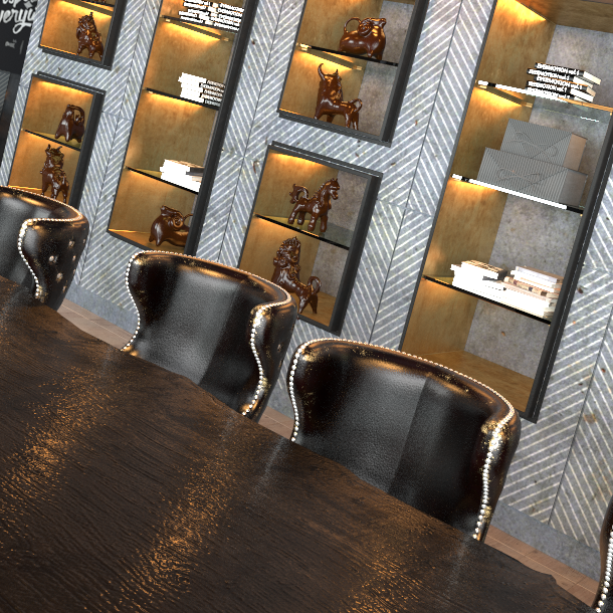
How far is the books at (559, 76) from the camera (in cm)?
408.0
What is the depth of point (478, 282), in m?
4.200
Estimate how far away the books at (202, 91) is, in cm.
530.7
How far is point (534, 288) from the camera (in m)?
4.006
